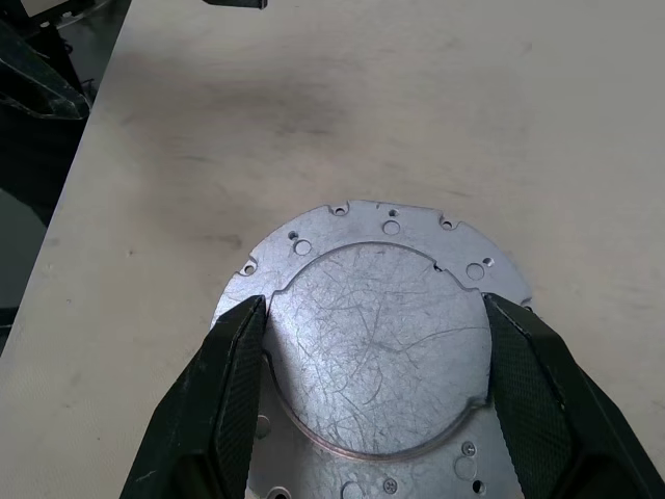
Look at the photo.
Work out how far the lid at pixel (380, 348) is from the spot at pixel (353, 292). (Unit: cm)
1.5
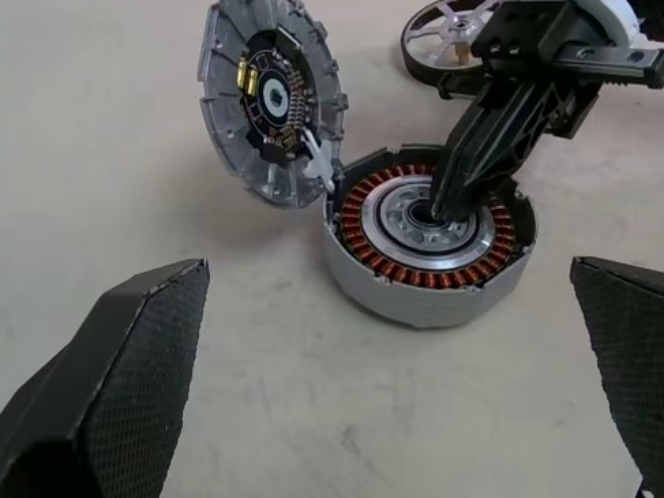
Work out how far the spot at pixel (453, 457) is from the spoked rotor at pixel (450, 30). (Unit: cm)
23.3
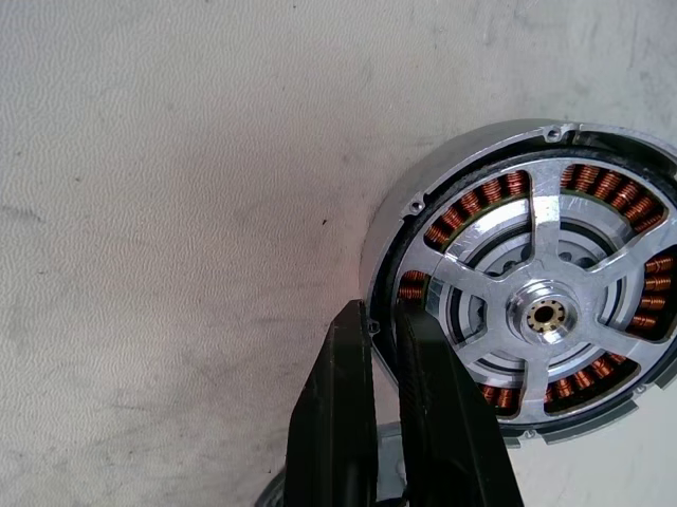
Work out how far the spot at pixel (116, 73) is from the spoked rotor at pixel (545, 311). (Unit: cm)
11.9
